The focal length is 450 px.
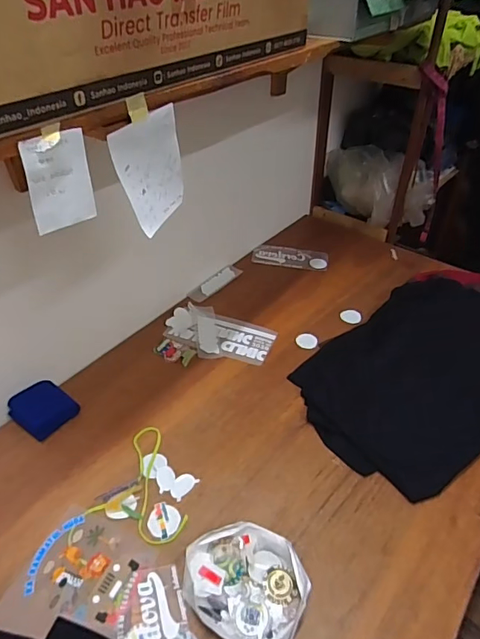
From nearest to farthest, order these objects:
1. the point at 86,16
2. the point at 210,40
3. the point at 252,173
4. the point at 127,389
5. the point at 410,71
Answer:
the point at 86,16
the point at 210,40
the point at 127,389
the point at 410,71
the point at 252,173

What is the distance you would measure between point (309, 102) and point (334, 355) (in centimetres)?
86.4

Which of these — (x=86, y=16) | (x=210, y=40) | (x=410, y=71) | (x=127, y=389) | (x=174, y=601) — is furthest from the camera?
(x=410, y=71)

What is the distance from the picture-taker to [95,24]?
0.482m

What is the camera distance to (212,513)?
84.0cm

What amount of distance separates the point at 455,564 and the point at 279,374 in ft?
1.680

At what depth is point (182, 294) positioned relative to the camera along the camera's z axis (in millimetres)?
1333

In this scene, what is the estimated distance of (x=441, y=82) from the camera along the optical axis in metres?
1.254

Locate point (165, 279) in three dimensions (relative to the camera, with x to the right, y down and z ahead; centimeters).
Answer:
(-20.9, -11.3, 127.9)

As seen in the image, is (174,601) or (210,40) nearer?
(210,40)

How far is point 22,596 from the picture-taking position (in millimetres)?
730

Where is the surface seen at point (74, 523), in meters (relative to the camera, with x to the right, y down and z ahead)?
(-0.301, 0.372, 0.823)

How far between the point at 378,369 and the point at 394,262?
0.604 m

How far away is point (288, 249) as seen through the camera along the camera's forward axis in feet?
5.042

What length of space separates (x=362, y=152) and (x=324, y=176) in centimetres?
15.6

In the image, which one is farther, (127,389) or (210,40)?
(127,389)

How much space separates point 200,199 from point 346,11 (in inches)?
24.24

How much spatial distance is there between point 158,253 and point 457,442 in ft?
2.816

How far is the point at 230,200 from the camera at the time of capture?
140.4cm

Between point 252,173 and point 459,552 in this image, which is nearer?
point 459,552

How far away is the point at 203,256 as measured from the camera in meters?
1.372

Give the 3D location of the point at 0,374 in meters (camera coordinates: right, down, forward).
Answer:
(-0.507, 0.118, 0.959)

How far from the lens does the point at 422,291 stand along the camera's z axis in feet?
3.945
